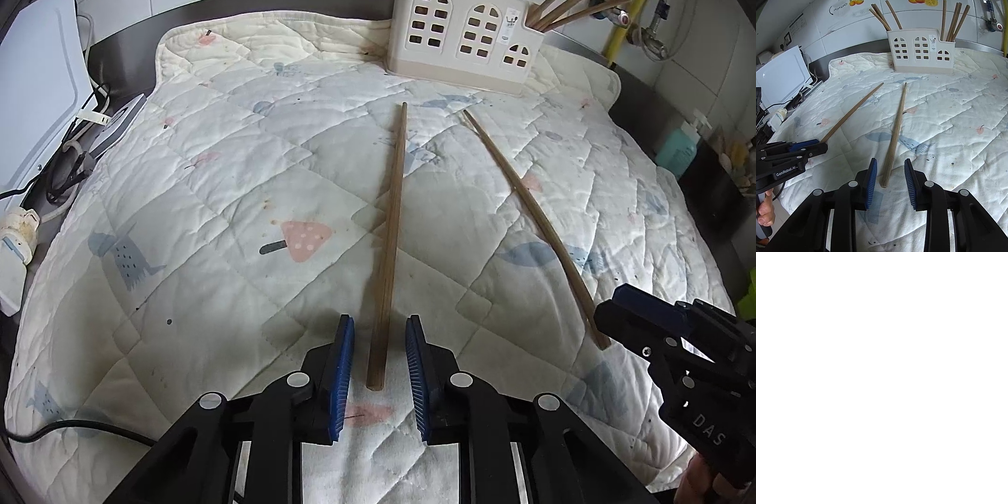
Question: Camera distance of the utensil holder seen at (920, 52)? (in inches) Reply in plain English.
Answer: The image puts the utensil holder seen at (920, 52) at a depth of 10.9 inches.

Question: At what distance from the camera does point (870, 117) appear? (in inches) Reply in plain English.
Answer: The distance from the camera to point (870, 117) comes out to 8.5 inches.

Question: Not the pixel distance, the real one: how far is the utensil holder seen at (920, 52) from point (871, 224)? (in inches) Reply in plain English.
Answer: The distance separating the utensil holder seen at (920, 52) and point (871, 224) is roughly 14.9 inches.

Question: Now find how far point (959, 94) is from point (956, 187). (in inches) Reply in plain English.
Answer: The 3D distance between point (956, 187) and point (959, 94) comes to 8.0 inches.

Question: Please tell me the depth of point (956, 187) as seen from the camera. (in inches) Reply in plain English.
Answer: Seen from the camera, point (956, 187) lies at a depth of 3.9 inches.

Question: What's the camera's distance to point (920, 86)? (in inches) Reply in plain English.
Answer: The z-distance from the camera to point (920, 86) is 10.4 inches.

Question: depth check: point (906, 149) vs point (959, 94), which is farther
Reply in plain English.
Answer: In terms of distance to the camera, between point (906, 149) and point (959, 94) the larger belongs to point (959, 94).

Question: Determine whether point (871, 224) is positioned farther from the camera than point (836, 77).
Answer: No.

